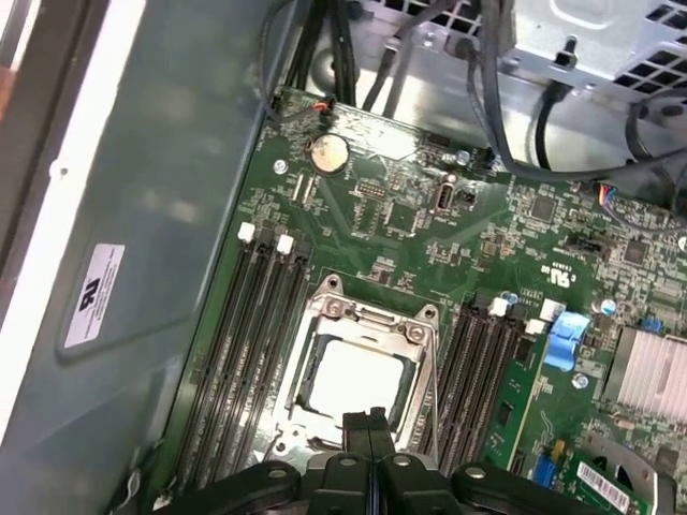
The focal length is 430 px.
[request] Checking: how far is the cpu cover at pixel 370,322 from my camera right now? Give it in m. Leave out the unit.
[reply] 0.227
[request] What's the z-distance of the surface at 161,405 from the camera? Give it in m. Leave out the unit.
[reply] 0.226
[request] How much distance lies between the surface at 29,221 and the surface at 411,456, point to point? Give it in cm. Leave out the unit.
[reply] 10.7
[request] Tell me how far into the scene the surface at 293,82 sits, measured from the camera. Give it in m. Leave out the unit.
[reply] 0.249
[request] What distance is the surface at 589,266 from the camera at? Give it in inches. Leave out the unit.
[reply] 9.3
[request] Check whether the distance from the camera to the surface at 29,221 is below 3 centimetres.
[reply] nope
